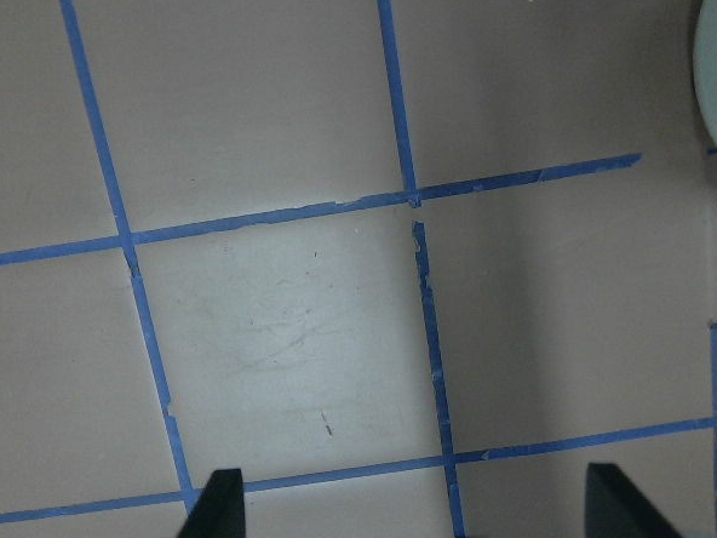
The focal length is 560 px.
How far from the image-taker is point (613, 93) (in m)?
0.438

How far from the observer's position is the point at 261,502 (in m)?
0.519

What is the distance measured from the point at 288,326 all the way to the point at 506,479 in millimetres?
244

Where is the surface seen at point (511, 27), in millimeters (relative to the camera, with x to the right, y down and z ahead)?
(118, -186, 429)

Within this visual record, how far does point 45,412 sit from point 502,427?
0.409 meters

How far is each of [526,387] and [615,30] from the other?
29.8 centimetres

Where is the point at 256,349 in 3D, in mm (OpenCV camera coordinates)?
(-89, 70, 488)

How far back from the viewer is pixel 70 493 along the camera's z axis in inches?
20.52

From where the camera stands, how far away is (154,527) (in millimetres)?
527

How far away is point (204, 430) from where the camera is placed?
50.5 cm

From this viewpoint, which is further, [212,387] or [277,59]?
[212,387]

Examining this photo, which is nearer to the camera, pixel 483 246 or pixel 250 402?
pixel 483 246

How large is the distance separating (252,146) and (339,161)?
2.80 inches

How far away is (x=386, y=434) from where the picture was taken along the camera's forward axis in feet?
1.647

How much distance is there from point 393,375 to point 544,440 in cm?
15.0

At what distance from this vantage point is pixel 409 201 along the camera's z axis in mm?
459

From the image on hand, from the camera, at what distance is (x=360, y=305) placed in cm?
47.8

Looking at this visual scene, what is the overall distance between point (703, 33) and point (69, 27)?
476 mm

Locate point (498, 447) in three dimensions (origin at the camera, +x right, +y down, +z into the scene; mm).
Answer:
(126, 162, 502)

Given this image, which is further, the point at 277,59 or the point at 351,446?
the point at 351,446

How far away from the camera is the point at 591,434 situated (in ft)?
1.633
